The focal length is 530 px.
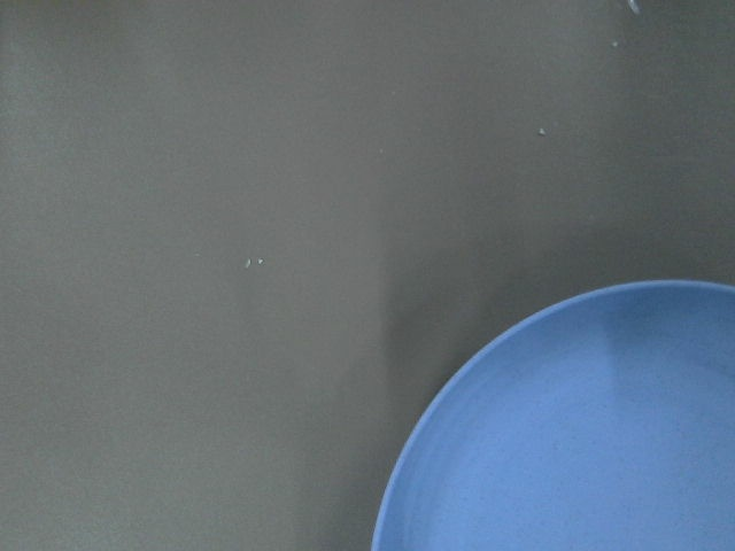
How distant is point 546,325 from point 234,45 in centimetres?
17.5

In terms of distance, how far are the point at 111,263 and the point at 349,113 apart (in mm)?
119

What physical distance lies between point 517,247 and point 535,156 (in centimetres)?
4.0

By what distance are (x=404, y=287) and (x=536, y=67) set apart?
0.113 m

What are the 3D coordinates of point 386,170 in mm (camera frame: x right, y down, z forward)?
(8, -46, 229)

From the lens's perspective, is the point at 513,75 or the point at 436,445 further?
the point at 513,75

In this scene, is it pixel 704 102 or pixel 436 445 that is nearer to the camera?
pixel 436 445

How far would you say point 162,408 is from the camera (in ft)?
0.722

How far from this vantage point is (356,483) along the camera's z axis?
0.723 feet

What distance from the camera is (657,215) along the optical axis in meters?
0.231

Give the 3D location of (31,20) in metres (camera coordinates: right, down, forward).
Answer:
(-0.146, -0.112, 0.230)

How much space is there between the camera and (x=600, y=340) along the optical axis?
0.216 m

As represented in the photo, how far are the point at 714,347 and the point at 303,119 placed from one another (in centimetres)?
19.4

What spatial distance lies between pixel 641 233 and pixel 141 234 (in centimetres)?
21.3

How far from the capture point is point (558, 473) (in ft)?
0.721

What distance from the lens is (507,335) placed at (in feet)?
0.659

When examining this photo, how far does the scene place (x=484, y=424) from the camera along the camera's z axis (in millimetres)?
216

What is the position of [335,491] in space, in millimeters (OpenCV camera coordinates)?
(-13, 88, 220)

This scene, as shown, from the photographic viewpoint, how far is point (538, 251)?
229 mm

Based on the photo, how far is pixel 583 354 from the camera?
218 mm
